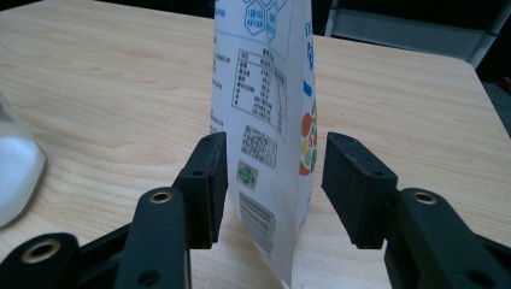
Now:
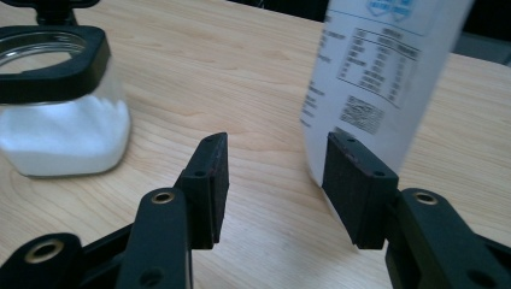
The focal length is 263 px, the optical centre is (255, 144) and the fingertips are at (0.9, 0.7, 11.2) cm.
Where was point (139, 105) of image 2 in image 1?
[61, 140]
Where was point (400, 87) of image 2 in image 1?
[282, 117]
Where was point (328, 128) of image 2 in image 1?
[234, 161]
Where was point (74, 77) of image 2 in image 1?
out of view
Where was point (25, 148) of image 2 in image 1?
out of view
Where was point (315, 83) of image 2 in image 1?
[213, 112]
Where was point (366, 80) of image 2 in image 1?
[258, 107]
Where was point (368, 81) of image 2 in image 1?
[259, 108]
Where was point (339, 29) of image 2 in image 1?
[225, 51]
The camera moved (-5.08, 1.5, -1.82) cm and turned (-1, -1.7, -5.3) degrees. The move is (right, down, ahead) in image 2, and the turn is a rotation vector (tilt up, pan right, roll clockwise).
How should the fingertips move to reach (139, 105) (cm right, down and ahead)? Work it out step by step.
Same point in image 1: (61, 140)
Lens distortion: small
With the camera's turn undone = (61, 140) rotated by (1, 1.7, 5.3) degrees = (74, 118)
Shift in x = 74 - 139 = -65 px
Pixels from centre = 74 - 255 = -181 px
Depth = (focal length · move right - pixels from centre · move ahead) / shift = (263 · (-5.08) - (-181) · (-1.82)) / (-65) = (-1336.04 - 329.42) / (-65) = -1665.46 / (-65) = 25.6 cm
Right of the camera = (x - centre x) · depth / focal length = (139 - 255) · 25.6 / 263 = -11.3 cm
Down from the camera = (y - centre y) · depth / focal length = (105 - 144) · 25.6 / 263 = -3.8 cm
From the fingertips = (right, down, depth) - fingertips = (-11.3, -3.8, 25.6) - (0.9, 0.7, 11.2) = (-12.2, -4.5, 14.4) cm
Between the fingers? no
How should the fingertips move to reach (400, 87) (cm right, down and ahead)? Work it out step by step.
Same point in image 1: (282, 117)
Lens distortion: small
With the camera's turn undone = (282, 117) rotated by (1, 1.7, 5.3) degrees = (293, 115)
Shift in x = 293 - 400 = -107 px
Pixels from centre = 293 - 255 = 38 px
Depth = (focal length · move right - pixels from centre · move ahead) / shift = (263 · (-5.08) - 38 · (-1.82)) / (-107) = (-1336.04 - (-69.16)) / (-107) = -1266.88 / (-107) = 11.8 cm
Right of the camera = (x - centre x) · depth / focal length = (400 - 255) · 11.8 / 263 = 6.5 cm
Down from the camera = (y - centre y) · depth / focal length = (87 - 144) · 11.8 / 263 = -2.6 cm
From the fingertips = (right, down, depth) - fingertips = (6.5, -2.6, 11.8) - (0.9, 0.7, 11.2) = (5.6, -3.3, 0.6) cm
Between the fingers? no
